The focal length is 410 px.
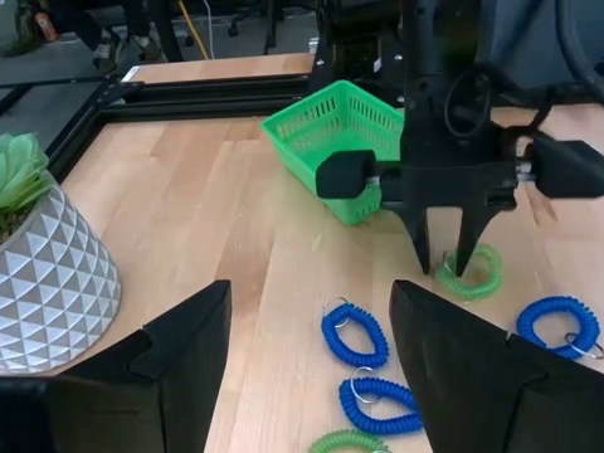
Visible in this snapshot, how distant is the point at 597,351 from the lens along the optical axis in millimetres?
288

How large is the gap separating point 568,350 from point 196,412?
0.966 feet

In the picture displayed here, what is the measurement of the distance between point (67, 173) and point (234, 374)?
14.62 inches

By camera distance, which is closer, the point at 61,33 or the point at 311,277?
the point at 311,277

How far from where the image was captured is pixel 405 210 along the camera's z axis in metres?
0.311

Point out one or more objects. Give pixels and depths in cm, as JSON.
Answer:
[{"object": "green tray", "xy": [341, 132], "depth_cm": 48.0}]

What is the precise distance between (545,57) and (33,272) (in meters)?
0.328

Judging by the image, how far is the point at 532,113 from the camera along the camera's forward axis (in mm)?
478

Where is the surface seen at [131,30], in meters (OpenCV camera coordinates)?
(-1.099, -1.260, 2.549)

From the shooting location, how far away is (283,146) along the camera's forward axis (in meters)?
0.405

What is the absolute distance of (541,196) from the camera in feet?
1.293

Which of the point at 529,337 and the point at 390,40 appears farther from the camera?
the point at 390,40

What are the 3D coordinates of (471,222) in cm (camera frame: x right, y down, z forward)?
(12.2, -0.3, 30.3)

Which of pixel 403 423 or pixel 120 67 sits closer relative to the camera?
pixel 403 423

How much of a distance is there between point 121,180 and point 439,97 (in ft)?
1.244

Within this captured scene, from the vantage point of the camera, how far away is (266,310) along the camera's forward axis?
0.340m

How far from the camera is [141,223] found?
0.429 meters

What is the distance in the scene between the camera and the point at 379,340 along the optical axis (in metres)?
0.304
